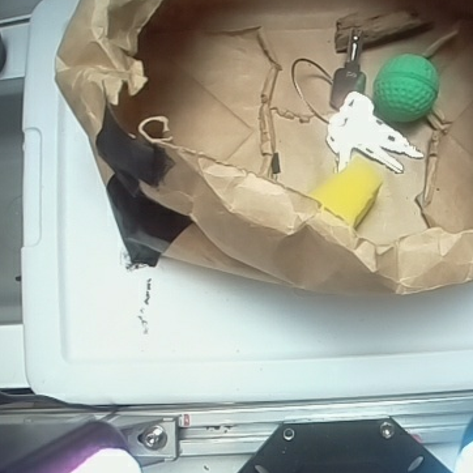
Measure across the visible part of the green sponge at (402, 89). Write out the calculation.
Physical span ≈ 4.0 cm
Edge pixels: (373, 87), (438, 93)
Span in the image = √((438 − 373)² + (93 − 87)²) = 65 px
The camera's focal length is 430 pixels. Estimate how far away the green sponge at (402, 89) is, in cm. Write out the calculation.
Distance from the camera = focal length × physical span / span in the image = 430 × 4.0 / 65 = 26.5 cm
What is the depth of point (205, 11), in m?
0.28
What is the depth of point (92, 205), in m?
0.29
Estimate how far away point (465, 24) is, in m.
0.28
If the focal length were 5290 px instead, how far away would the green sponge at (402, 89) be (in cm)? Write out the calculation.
Distance from the camera = focal length × physical span / span in the image = 5290 × 4.0 / 65 = 325.5 cm
